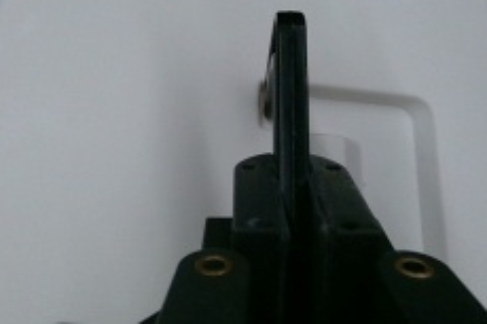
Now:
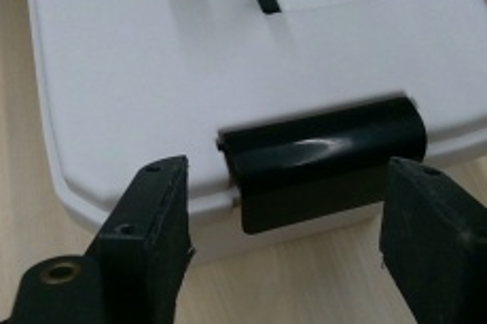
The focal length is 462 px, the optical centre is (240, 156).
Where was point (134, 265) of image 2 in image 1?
on the gripper
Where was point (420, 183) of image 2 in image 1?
on the gripper
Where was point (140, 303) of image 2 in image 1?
on the gripper
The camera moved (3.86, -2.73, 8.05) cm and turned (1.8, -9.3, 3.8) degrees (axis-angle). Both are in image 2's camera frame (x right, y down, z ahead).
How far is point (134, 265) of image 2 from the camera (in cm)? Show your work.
In image 1: it moves with the camera, so can't triangulate
Depth ≈ 7.2 cm
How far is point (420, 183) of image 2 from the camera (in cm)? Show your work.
In image 1: it moves with the camera, so can't triangulate
Depth ≈ 8.8 cm
